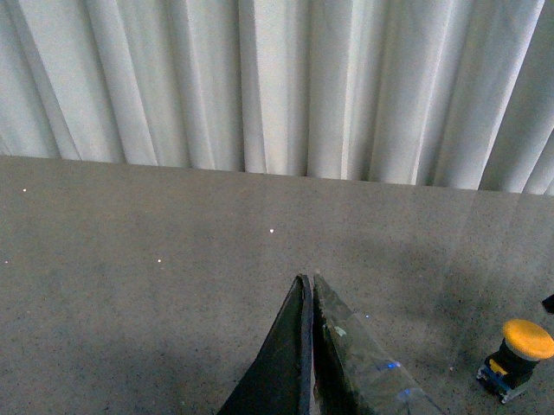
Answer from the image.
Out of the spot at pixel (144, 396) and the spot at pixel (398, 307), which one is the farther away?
The spot at pixel (398, 307).
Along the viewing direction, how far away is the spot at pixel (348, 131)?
Around 64.6 centimetres.
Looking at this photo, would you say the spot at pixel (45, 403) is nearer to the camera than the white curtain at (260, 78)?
Yes.
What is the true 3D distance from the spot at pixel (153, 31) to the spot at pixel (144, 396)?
Around 56.8 centimetres.
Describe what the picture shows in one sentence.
A dark gripper points out over a plain grey-brown surface, with a small black, white and orange object at the lower right and a pale pleated curtain behind.
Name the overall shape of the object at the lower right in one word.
Cylinder
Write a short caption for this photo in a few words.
Gripper near an orange-topped object
